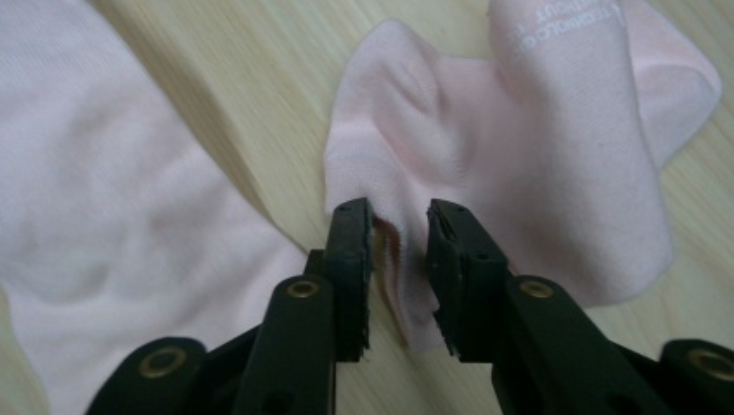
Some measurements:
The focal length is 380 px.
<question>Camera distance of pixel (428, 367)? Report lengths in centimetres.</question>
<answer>11.5 cm.</answer>
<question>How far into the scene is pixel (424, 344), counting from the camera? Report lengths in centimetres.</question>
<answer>11.5 cm.</answer>
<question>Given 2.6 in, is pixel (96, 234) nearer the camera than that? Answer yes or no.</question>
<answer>No.</answer>
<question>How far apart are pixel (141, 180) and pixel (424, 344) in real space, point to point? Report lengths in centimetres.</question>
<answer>10.1 cm.</answer>
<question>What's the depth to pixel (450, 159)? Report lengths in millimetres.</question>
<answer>109 mm.</answer>
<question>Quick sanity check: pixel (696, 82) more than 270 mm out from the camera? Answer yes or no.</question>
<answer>No.</answer>
